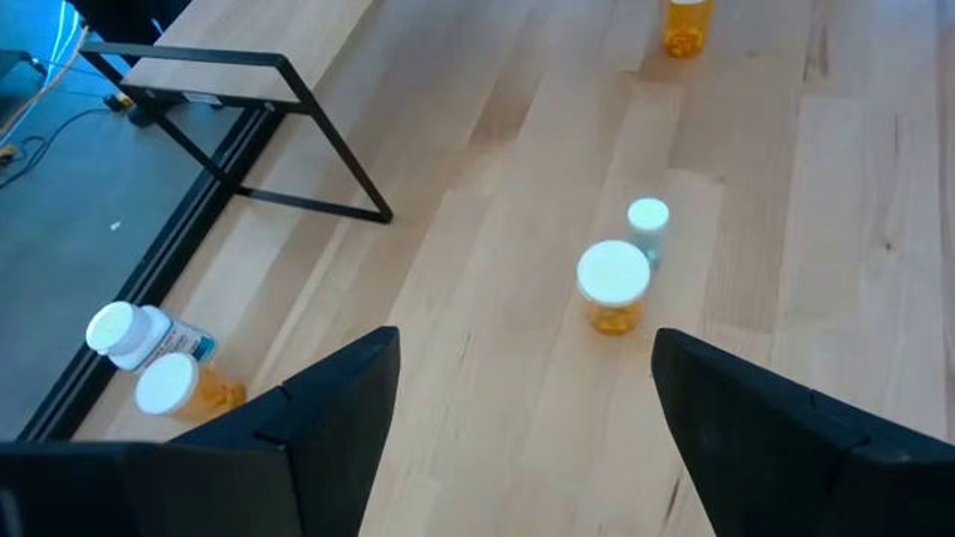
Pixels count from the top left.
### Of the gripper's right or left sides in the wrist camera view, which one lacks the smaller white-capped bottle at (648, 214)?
left

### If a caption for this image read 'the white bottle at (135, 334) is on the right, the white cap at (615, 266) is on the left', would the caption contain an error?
yes

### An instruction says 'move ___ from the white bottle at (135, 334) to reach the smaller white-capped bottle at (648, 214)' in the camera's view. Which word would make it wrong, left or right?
left

